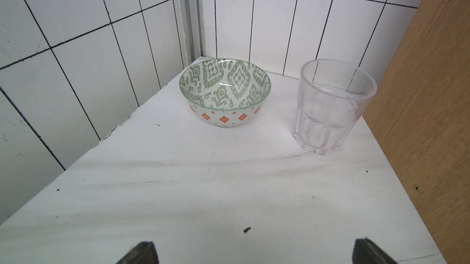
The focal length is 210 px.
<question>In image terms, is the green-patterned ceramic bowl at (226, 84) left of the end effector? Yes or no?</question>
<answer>yes</answer>
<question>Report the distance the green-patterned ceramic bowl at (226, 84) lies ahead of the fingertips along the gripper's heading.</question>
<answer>0.254 meters</answer>
